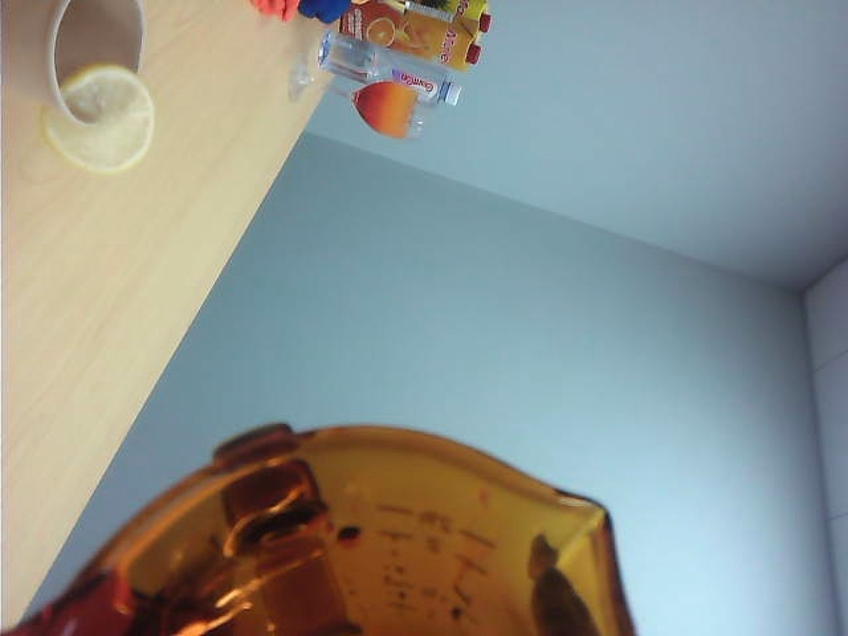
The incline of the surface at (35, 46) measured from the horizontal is 80°.
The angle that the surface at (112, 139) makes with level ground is 23°.
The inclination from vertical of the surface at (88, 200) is 90°.
